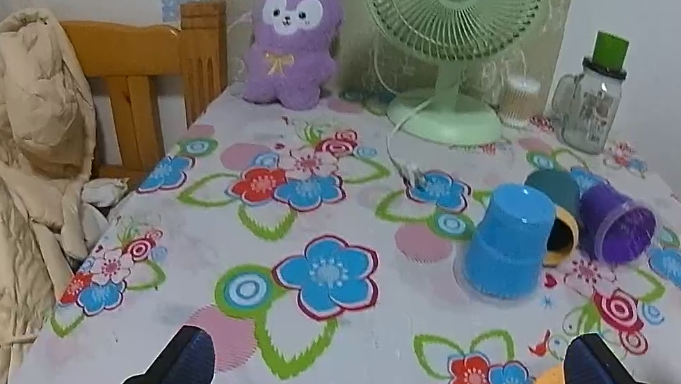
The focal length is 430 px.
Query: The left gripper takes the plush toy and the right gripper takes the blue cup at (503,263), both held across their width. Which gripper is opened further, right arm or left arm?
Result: left arm
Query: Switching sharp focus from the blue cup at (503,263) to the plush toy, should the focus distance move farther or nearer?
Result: farther
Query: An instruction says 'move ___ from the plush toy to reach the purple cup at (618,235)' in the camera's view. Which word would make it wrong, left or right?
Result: left
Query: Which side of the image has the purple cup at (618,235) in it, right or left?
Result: right
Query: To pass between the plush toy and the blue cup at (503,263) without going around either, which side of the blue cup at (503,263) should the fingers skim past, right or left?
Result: left
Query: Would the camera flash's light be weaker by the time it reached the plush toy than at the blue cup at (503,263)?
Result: yes
